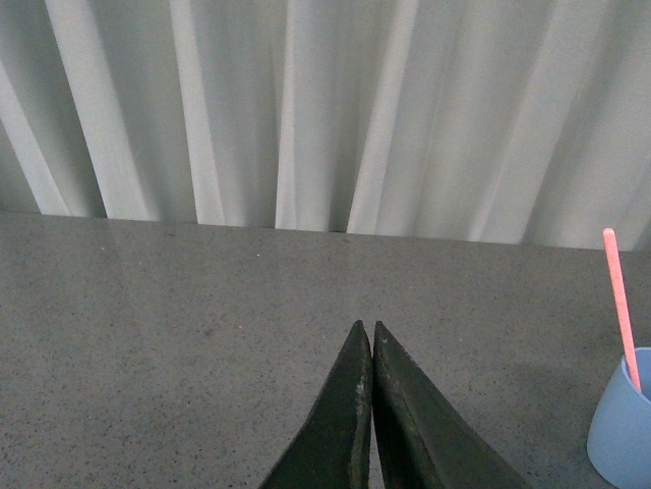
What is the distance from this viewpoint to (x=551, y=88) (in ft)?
1.75

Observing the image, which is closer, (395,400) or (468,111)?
(395,400)

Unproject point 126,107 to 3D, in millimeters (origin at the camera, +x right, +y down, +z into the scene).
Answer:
(-284, -205, 578)

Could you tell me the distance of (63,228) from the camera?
66.4 centimetres

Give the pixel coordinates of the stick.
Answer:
(617,302)

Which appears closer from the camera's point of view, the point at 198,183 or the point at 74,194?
the point at 198,183

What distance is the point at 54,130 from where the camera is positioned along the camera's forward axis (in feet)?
2.06

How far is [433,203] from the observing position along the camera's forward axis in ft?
2.13

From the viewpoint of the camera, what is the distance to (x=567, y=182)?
0.62 m

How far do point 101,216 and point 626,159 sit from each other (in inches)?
33.19

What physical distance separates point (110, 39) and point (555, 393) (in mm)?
682

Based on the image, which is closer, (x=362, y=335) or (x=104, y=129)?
(x=362, y=335)

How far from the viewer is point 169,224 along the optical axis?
2.246ft

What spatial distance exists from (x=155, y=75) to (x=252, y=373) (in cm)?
43.4

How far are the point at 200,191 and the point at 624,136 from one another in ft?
2.04

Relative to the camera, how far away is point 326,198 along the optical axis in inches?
24.77

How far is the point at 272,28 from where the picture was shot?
1.714 feet

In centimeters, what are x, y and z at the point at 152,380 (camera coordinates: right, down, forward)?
(-17.6, 13.2, 41.1)

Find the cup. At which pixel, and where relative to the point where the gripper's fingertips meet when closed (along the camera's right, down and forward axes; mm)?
(622, 428), offset (221, 116, 210)
